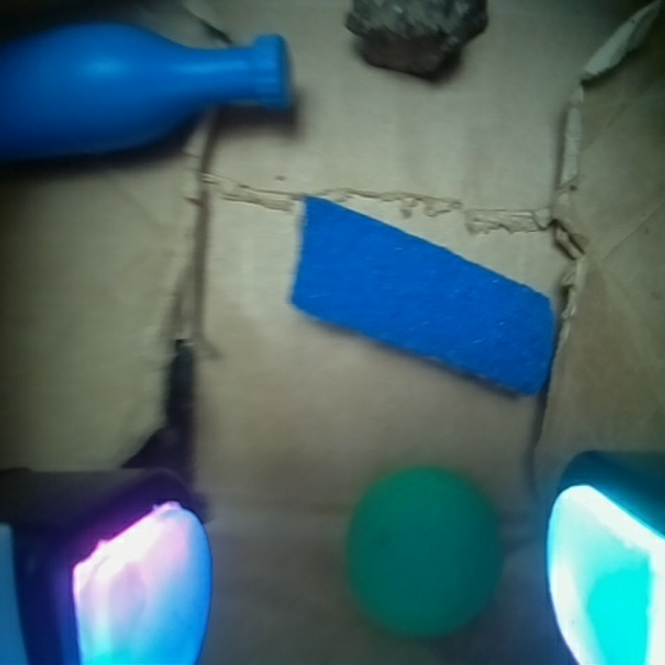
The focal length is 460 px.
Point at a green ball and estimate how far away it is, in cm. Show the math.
Pixel: (425, 547)
Edges: (424, 467), (424, 636)
Apparent size = 636 - 467 = 169 px
Physical size ≈ 4.0 cm
Distance from the camera = focal length · physical size / apparent size = 460 · 4.0 / 169 = 10.9 cm
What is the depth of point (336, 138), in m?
0.14
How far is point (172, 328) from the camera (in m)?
0.13
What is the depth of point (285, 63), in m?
0.11
